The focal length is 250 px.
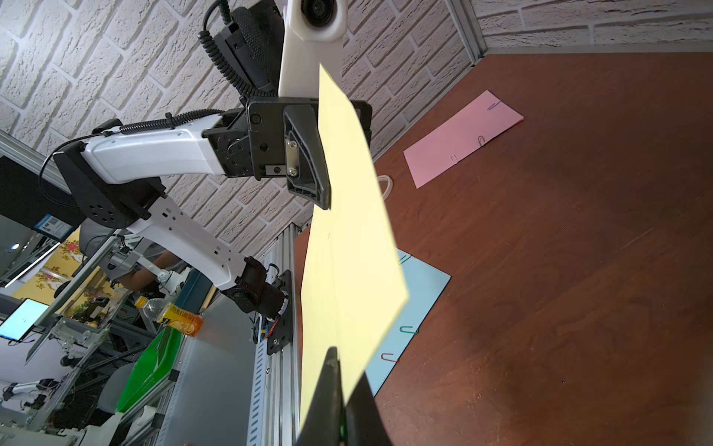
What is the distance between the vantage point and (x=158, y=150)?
305 millimetres

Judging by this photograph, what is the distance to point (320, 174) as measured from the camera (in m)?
0.15

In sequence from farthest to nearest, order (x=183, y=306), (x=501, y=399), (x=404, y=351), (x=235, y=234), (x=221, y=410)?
(x=183, y=306), (x=235, y=234), (x=221, y=410), (x=404, y=351), (x=501, y=399)

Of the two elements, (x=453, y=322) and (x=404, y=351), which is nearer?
(x=453, y=322)

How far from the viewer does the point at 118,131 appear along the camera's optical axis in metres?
0.33

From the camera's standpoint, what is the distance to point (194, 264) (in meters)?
0.48

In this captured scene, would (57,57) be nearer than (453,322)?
No

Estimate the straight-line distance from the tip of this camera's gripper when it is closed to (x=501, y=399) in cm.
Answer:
24.7

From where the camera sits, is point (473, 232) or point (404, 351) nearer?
point (404, 351)

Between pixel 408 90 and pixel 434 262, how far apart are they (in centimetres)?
51.7

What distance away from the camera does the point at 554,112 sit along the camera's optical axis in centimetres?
39.7

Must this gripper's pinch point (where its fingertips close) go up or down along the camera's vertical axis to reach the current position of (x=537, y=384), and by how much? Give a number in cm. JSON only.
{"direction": "down", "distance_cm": 9.5}

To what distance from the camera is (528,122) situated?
0.42m

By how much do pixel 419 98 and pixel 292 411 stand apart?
758 mm

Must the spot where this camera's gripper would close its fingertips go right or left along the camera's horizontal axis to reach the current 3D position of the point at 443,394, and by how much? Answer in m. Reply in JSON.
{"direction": "right", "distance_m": 0.112}

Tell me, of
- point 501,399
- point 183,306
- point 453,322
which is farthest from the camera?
point 183,306

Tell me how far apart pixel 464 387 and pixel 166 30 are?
0.82 m

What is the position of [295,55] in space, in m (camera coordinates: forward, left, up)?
(0.175, 0.033, 0.106)

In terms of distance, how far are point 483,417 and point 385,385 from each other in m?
0.12

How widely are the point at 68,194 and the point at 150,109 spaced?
0.37 m

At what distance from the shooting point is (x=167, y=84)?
0.61 m

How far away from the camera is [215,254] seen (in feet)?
1.60

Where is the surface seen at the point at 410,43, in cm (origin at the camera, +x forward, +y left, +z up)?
(65.5, -17.6, 42.9)

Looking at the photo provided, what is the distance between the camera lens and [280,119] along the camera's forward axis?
19.6 cm

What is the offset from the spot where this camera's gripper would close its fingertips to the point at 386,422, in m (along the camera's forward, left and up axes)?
(0.211, -0.051, -0.181)

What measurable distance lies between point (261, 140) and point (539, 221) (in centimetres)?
34.2

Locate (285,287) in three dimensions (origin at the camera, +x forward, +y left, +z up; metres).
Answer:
(0.621, 0.145, -0.159)
